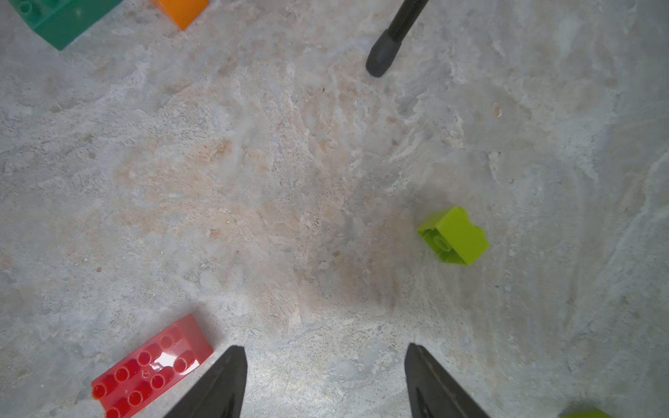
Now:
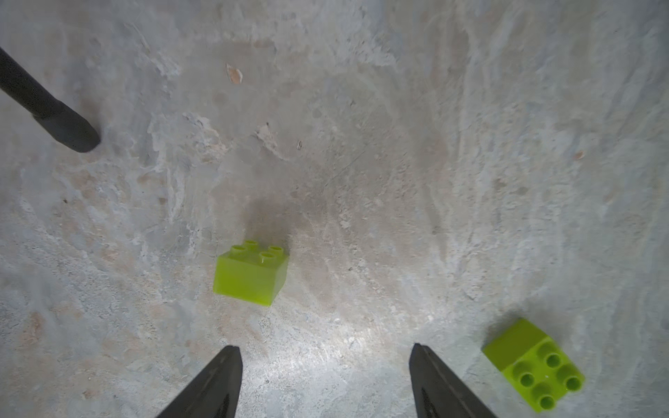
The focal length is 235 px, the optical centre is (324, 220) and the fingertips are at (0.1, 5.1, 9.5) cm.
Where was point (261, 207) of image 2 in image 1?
[461, 199]
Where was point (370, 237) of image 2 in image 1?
[523, 274]
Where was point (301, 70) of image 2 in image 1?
[539, 140]
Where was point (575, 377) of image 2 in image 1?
out of view
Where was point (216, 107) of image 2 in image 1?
[472, 118]
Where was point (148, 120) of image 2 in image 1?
[423, 90]
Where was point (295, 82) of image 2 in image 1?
[531, 144]
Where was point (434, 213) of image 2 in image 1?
[574, 289]
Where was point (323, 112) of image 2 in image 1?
[538, 173]
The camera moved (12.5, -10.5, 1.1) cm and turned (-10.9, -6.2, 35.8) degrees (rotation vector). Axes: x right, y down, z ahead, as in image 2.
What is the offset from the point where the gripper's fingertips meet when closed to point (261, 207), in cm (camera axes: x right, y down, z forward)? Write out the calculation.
In image 1: (461, 199)
Lens distortion: small
Corrected for the turn = (461, 199) rotated by (10.9, 6.2, -35.8) degrees = (448, 55)
Parallax in x = 448 − 261 = 187 px
Pixels from centre = 448 − 324 = 124 px
Depth = (focal length × move right − pixels from centre × move ahead) / parallax = (235 × 12.5 − 124 × 1.1) / 187 = (2937.5 − 136.4) / 187 = 2801.1 / 187 = 15.0 cm
Right of the camera = (x − centre x) × depth / focal length = (261 − 324) × 15.0 / 235 = -4.0 cm
Down from the camera = (y − centre y) × depth / focal length = (207 − 220) × 15.0 / 235 = -0.8 cm
From the fingertips = (right, down, depth) − fingertips = (-4.0, -0.8, 15.0) − (0.1, 5.1, 9.5) = (-4.1, -5.9, 5.5) cm
Would the fingertips close on that exact spot? no
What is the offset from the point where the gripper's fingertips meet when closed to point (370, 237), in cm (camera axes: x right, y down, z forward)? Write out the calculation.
In image 1: (523, 274)
Lens distortion: small
Corrected for the turn = (523, 274) rotated by (10.9, 6.2, -35.8) degrees = (555, 83)
Parallax in x = 555 − 370 = 185 px
Pixels from centre = 555 − 324 = 231 px
Depth = (focal length × move right − pixels from centre × move ahead) / parallax = (235 × 12.5 − 231 × 1.1) / 185 = (2937.5 − 254.1) / 185 = 2683.4 / 185 = 14.5 cm
Right of the camera ≈ 2.9 cm
Down from the camera ≈ 0.9 cm
From the fingertips = (right, down, depth) − fingertips = (2.9, 0.9, 14.5) − (0.1, 5.1, 9.5) = (2.8, -4.2, 5.0) cm
Would the fingertips close on that exact spot? no
